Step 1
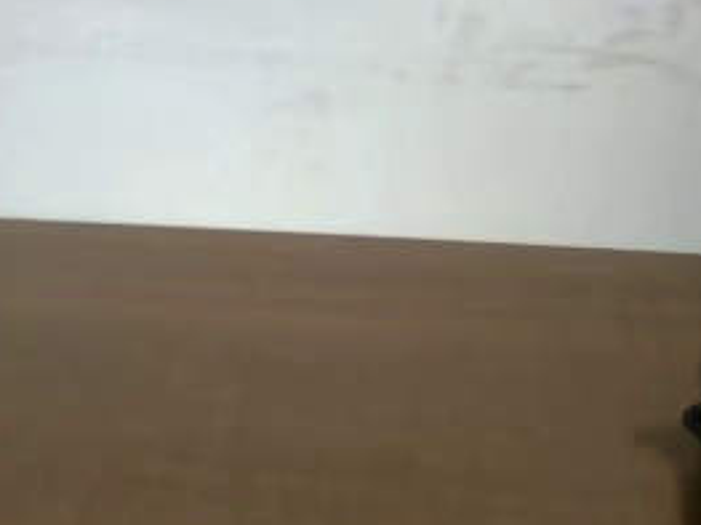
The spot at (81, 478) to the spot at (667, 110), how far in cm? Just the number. 43.2
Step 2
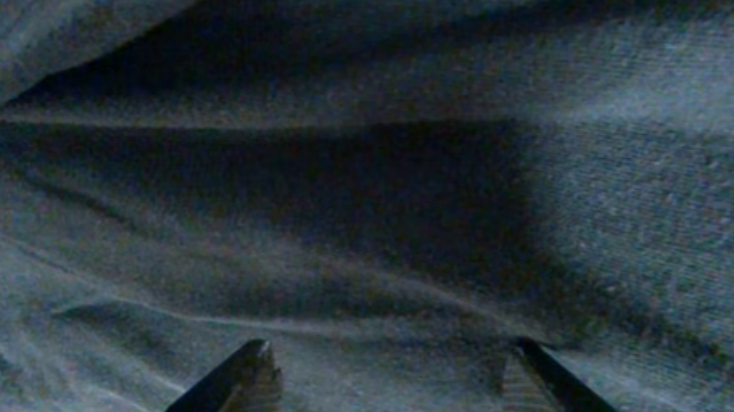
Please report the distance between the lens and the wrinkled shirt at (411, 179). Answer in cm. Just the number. 9.4
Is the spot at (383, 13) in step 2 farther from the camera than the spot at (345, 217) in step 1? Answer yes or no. no
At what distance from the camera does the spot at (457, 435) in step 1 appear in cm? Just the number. 41.6
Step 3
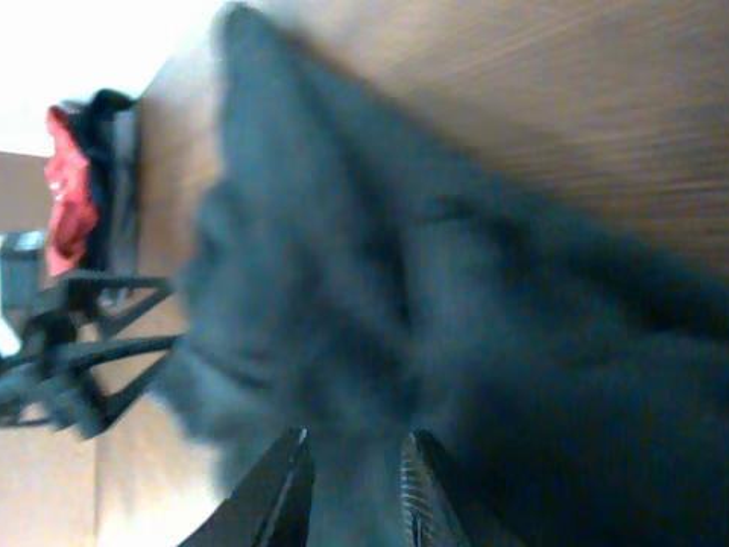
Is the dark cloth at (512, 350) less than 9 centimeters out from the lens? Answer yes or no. no
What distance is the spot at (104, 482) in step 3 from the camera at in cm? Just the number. 84.6
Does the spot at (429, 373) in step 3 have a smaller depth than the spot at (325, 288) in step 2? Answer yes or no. no
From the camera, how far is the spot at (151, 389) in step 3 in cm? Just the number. 32.9
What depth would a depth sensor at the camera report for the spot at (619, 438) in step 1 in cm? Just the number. 41.4
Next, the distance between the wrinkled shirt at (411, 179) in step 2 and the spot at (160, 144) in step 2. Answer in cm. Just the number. 5.7
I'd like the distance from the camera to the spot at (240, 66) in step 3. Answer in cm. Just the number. 25.8
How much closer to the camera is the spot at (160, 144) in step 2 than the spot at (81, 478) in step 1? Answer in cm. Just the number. 27.2
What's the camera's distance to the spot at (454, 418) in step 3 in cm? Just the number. 12.9
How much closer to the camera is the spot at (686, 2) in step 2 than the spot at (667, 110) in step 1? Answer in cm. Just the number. 51.3
